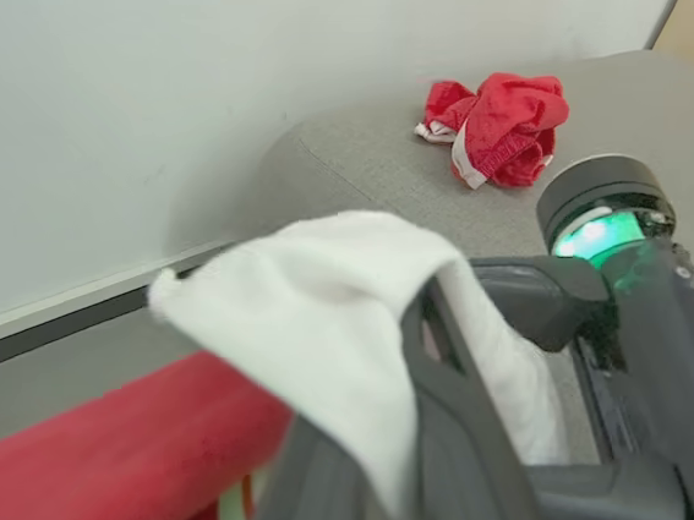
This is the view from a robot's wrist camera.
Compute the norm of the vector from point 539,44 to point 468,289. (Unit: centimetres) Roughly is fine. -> approx 126 centimeters
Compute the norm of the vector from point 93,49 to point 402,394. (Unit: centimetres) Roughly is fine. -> approx 61 centimeters
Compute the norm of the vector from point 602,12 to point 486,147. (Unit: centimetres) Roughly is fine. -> approx 104 centimeters
